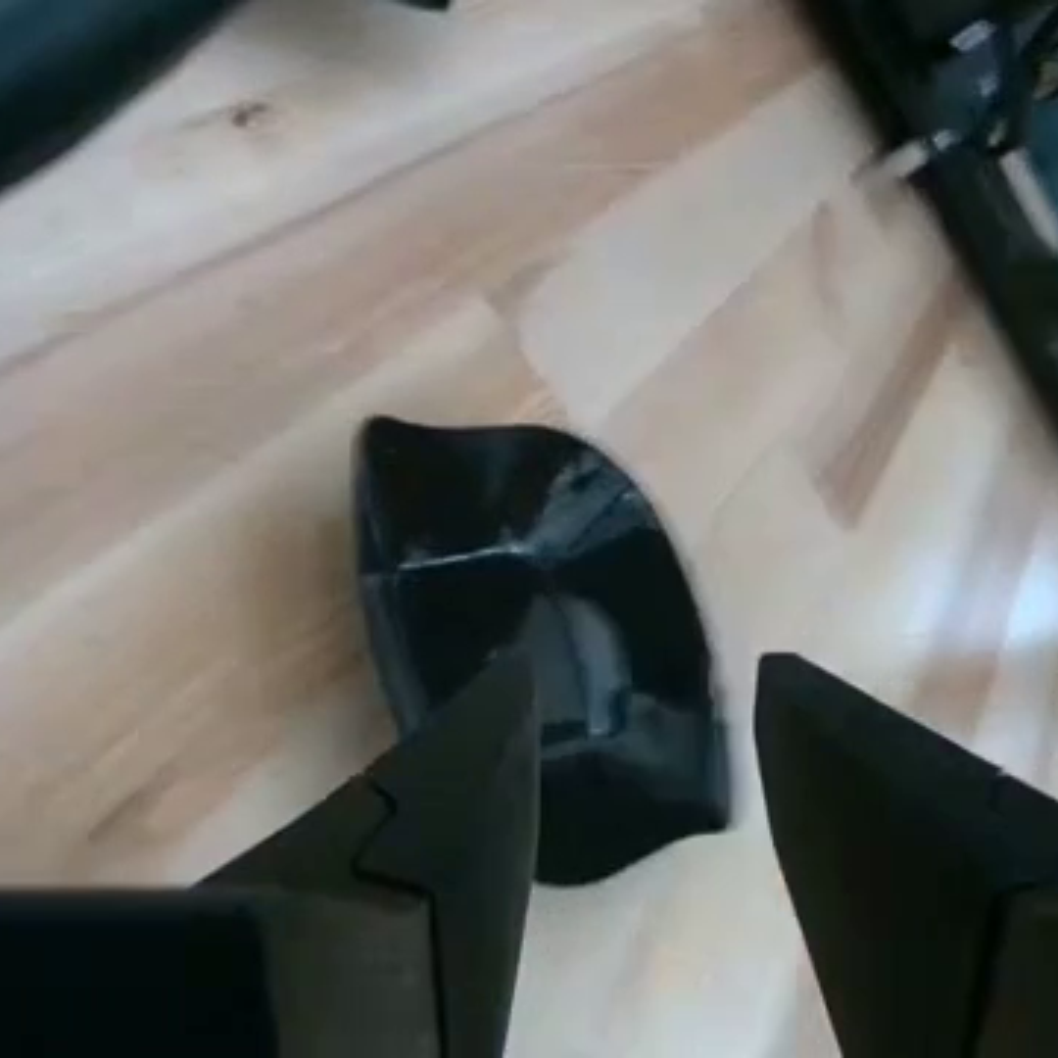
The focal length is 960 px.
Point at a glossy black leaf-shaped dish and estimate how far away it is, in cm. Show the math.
Location: (518, 553)
Edges: (468, 431), (615, 872)
Size in the image = sqrt((615 - 468)**2 + (872 - 431)**2) = 465 px
Real size ~ 9.2 cm
Distance from the camera = focal length * real size / size in the image = 960 * 9.2 / 465 = 19.0 cm
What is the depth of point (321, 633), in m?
0.183
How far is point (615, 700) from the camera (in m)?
0.198
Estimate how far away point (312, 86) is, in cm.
22.2
